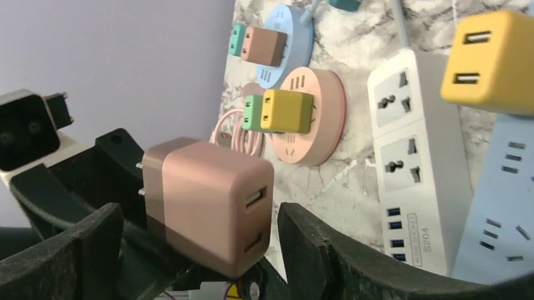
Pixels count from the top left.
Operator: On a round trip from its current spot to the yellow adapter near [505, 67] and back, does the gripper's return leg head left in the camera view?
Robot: yes
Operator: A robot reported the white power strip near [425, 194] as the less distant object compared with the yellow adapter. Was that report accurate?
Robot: no
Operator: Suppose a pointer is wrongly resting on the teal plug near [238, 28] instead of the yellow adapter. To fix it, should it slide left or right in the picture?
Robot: right
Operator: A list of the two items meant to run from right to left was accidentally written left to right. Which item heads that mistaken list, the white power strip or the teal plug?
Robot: the teal plug
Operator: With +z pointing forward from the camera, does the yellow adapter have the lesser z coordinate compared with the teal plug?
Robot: yes
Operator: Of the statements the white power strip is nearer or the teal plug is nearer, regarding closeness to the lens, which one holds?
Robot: the white power strip is nearer
